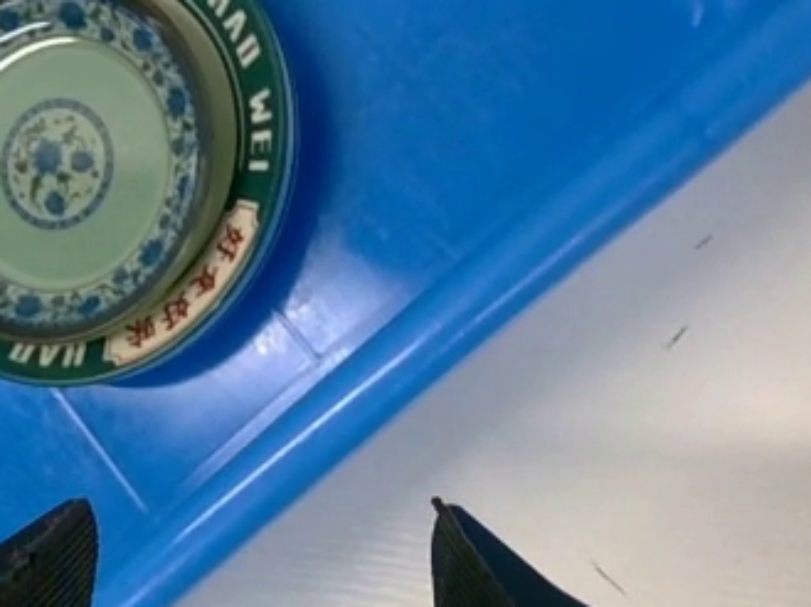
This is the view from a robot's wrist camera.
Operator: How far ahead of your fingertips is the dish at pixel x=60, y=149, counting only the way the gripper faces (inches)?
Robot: 10.0
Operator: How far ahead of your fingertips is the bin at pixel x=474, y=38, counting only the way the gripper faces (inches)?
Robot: 10.6
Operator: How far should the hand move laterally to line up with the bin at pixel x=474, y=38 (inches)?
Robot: 2.9 right
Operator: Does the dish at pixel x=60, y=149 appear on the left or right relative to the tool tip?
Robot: left
